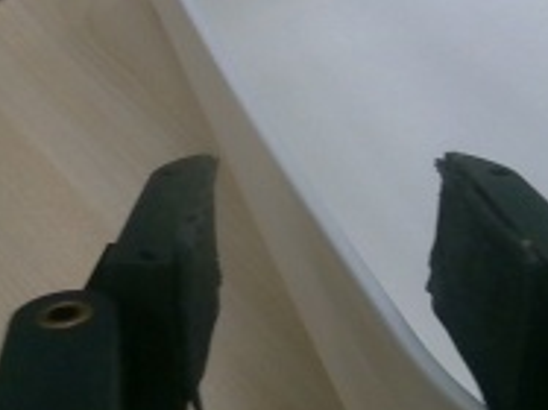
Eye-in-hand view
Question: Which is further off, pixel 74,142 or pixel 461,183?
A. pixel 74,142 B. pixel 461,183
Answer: A.

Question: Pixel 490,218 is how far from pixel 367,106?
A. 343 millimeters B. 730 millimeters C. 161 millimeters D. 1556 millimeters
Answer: C.

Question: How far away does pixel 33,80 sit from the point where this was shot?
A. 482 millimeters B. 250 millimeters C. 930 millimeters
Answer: B.

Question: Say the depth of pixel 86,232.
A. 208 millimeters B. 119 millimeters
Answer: A.

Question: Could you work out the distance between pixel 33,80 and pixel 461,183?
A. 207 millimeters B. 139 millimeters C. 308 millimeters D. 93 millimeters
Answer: A.

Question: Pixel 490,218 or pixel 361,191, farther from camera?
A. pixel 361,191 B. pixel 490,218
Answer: A.

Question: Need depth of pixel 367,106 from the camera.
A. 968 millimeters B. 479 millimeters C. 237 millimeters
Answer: C.

